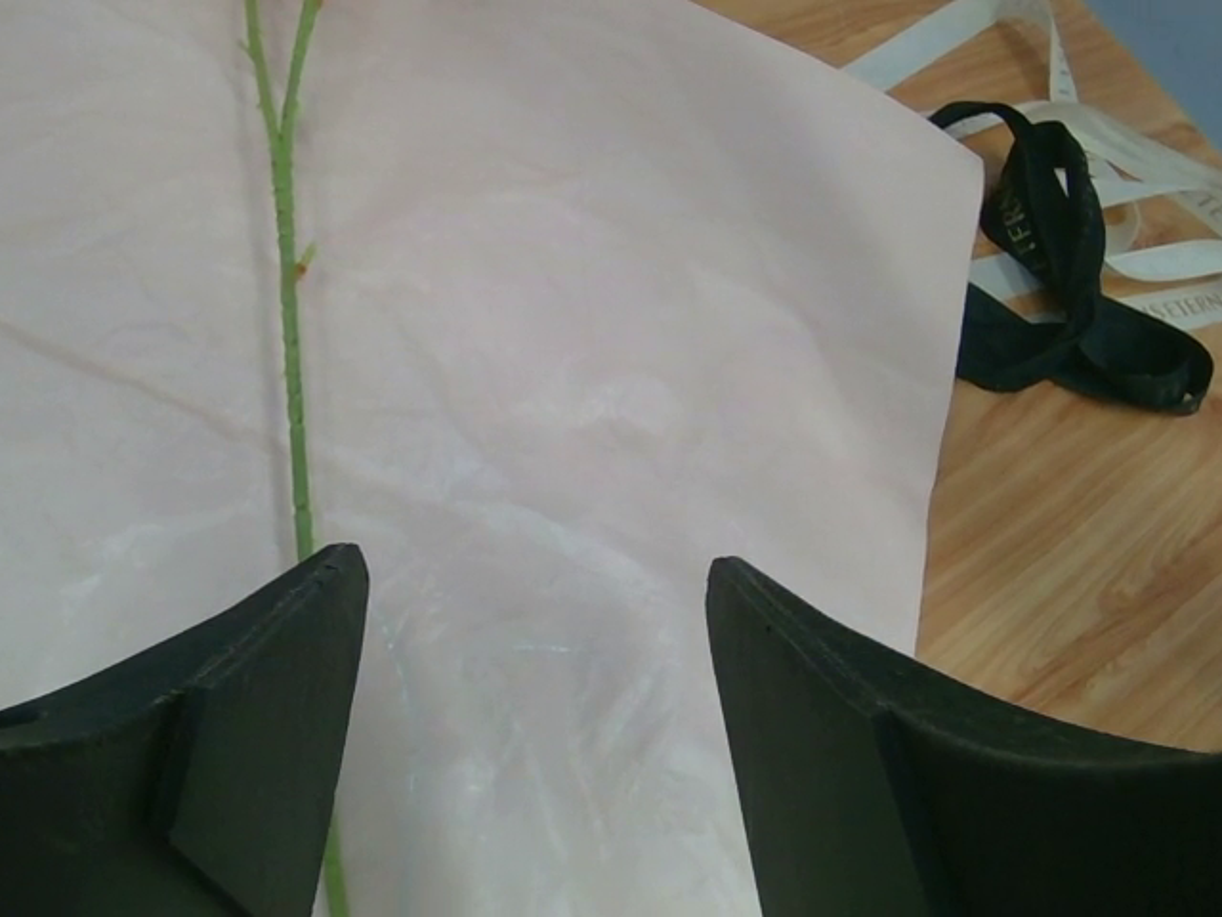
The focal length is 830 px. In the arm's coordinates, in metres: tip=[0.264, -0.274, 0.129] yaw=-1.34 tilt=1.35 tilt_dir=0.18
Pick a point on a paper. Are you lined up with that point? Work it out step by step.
Paper: pixel (640, 224)
Spot straight below the gripper: (441, 697)
Error right in the picture ≈ 0.069 m
Error up in the picture ≈ 0.196 m
Picture right, in the arm's axes = (cos(yaw), sin(yaw)) = (cos(-1.34), sin(-1.34)) = (0.229, -0.973)
Picture up, in the arm's axes = (-sin(yaw), cos(yaw)) = (0.973, 0.229)
Move = error right * picture right + error up * picture up = 0.069 * (0.229, -0.973) + 0.196 * (0.973, 0.229) = (0.207, -0.022) m
Target = tip + move = (0.264, -0.274) + (0.207, -0.022) = (0.471, -0.296) m
Length of the move = sqrt(0.207^2 + (-0.022)^2) = 0.208 m
Lined up (within 0.02 m)? 0.208 >= 0.02, so no
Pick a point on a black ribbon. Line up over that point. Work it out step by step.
Black ribbon: pixel (1112, 352)
Spot straight below the gripper: (441, 697)
Error right in the picture ≈ 0.293 m
Error up in the picture ≈ 0.168 m
Picture right, in the arm's axes = (cos(yaw), sin(yaw)) = (cos(-1.34), sin(-1.34)) = (0.229, -0.973)
Picture up, in the arm's axes = (-sin(yaw), cos(yaw)) = (0.973, 0.229)
Move = error right * picture right + error up * picture up = 0.293 * (0.229, -0.973) + 0.168 * (0.973, 0.229) = (0.231, -0.247) m
Target = tip + move = (0.264, -0.274) + (0.231, -0.247) = (0.495, -0.521) m
Length of the move = sqrt(0.231^2 + (-0.247)^2) = 0.338 m
Already lined up (within 0.02 m)? 0.338 >= 0.02, so no
